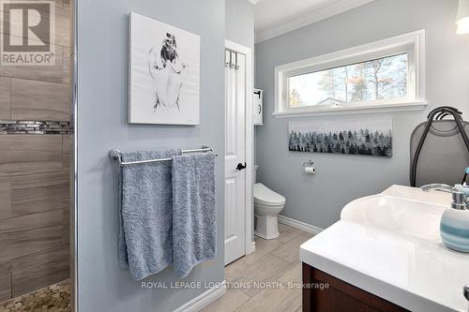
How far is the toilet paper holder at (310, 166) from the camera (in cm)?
276.2
